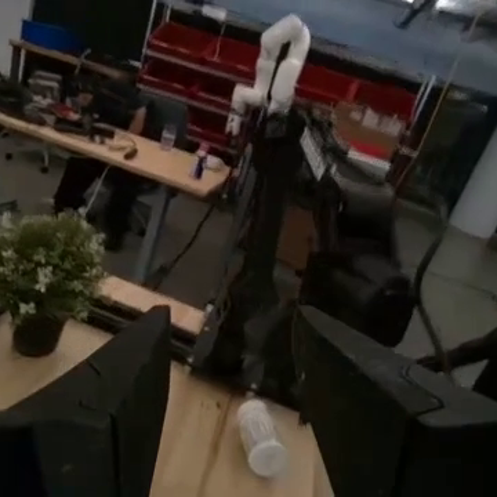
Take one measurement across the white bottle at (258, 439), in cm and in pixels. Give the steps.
True span ≈ 4.5 cm
Edge pixels: (243, 446), (275, 432)
Span in pixels = √((275 - 243)² + (446 - 432)²) = 35 px
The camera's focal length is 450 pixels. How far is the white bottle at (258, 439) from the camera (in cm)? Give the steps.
Distance from the camera = focal length × true span / span in pixels = 450 × 4.5 / 35 = 57.9 cm
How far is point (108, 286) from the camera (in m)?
0.90
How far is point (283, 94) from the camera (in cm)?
229.4
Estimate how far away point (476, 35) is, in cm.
458.4
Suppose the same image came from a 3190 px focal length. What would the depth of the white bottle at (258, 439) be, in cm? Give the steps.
Distance from the camera = focal length × true span / span in pixels = 3190 × 4.5 / 35 = 410.1 cm
